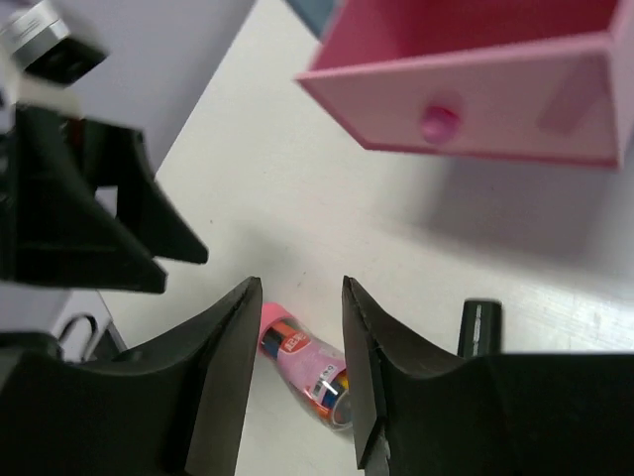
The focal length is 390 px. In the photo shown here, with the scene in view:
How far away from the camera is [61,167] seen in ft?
0.70

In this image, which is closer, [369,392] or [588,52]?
[369,392]

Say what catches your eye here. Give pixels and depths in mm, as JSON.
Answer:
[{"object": "open pink drawer", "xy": [475, 79], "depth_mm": 155}]

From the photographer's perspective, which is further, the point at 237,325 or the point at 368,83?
the point at 368,83

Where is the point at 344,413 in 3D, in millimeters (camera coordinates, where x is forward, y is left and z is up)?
(260, -18, -114)

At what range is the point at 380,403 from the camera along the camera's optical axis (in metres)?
0.06

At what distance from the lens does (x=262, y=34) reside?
64.6 centimetres

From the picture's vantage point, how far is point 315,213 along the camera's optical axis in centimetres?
39.8

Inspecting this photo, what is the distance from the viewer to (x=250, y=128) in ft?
1.80

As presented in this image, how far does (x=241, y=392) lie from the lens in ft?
0.37

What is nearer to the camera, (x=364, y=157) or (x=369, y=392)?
(x=369, y=392)

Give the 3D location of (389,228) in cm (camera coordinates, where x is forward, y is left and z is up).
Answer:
(33.3, -6.2, 1.3)

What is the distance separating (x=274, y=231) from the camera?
1.401ft

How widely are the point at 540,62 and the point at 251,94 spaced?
0.52 m

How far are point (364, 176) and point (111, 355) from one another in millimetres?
427

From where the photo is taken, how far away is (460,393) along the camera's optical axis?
3.7cm

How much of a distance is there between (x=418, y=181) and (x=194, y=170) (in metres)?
0.40

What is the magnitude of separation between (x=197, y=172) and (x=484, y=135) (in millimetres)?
493
